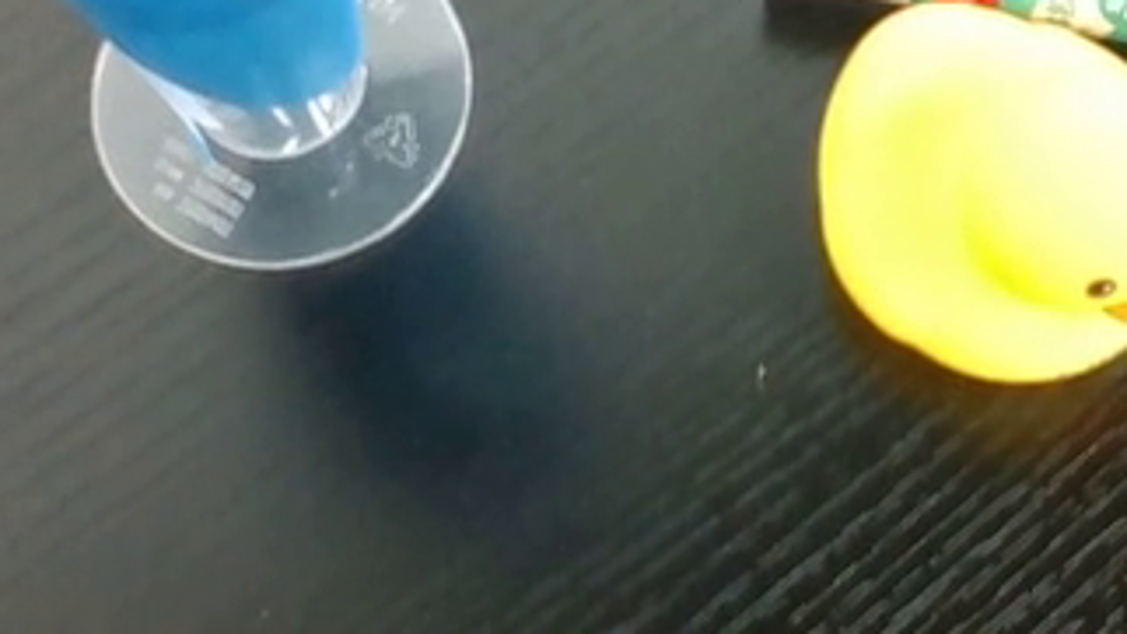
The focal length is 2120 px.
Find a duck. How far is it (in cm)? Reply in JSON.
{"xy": [1006, 169], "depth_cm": 25.1}
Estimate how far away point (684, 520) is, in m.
0.274
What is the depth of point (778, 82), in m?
0.298
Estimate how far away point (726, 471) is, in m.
0.276
